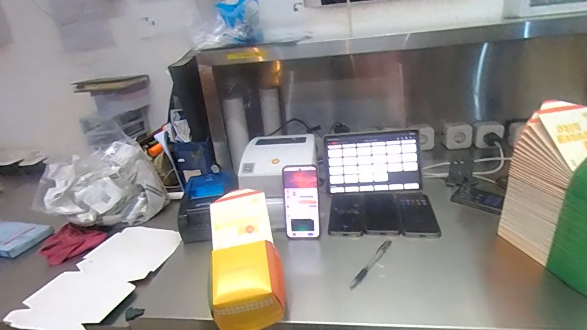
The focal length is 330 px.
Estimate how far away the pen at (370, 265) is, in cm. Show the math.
Edges: (390, 240), (350, 288)
Actual span across the view ≈ 12.3 cm
Apparent span = sqrt((390 - 350)^2 + (288 - 240)^2) = 62 px
Depth = focal length * actual span / apparent span = 330 * 12.3 / 62 = 65.5 cm
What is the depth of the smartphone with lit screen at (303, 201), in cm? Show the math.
Edges: (299, 165), (303, 238)
Actual span across the view ≈ 16.1 cm
Apparent span = sqrt((303 - 299)^2 + (238 - 165)^2) = 73 px
Depth = focal length * actual span / apparent span = 330 * 16.1 / 73 = 72.8 cm
